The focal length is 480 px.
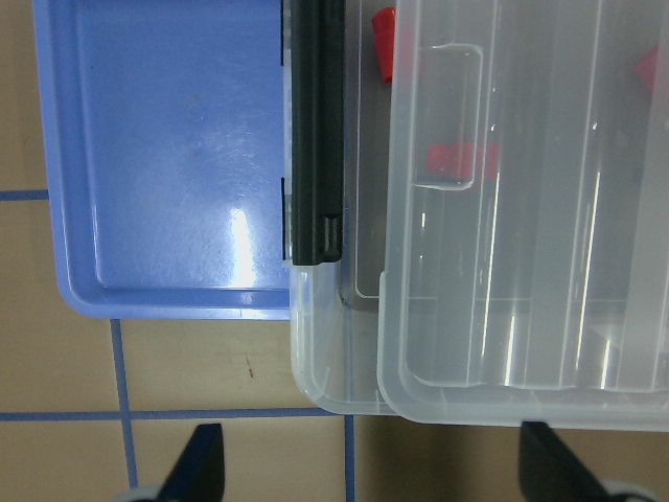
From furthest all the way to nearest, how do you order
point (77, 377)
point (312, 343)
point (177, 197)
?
1. point (77, 377)
2. point (177, 197)
3. point (312, 343)

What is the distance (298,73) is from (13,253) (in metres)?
0.38

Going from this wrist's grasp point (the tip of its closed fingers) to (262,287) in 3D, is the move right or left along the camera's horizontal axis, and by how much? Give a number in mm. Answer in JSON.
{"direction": "left", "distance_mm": 89}

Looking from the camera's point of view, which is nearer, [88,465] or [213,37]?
[213,37]

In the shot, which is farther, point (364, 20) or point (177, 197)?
point (177, 197)

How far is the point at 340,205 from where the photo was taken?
0.31 m

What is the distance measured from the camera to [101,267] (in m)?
0.49

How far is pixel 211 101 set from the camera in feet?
1.51

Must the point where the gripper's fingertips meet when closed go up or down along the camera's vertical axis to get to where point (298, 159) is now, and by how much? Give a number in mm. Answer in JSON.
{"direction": "up", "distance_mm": 114}

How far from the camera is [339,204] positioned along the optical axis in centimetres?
30.8

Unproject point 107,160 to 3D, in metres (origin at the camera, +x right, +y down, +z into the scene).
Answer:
(-0.226, -0.088, 0.471)

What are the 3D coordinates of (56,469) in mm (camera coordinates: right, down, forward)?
(-313, 242, 533)

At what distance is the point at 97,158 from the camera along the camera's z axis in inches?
18.56

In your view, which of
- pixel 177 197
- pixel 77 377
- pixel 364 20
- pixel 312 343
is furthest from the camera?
pixel 77 377

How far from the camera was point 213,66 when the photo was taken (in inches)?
17.86

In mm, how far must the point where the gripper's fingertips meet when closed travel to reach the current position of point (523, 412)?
197

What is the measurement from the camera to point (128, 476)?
533mm

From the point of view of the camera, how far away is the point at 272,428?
520 mm

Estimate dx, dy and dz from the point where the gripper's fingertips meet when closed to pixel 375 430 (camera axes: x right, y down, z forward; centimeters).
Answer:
(2.8, 13.4, 35.8)

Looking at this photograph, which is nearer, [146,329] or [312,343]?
[312,343]

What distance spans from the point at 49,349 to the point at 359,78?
422 mm

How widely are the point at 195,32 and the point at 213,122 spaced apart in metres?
0.08

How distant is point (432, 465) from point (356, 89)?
400 millimetres

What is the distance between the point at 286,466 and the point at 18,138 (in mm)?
434

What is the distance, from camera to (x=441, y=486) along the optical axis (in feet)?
1.73

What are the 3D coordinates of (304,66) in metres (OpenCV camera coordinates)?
(-0.020, -0.109, 0.287)

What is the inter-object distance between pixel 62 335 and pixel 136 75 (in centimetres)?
27.6
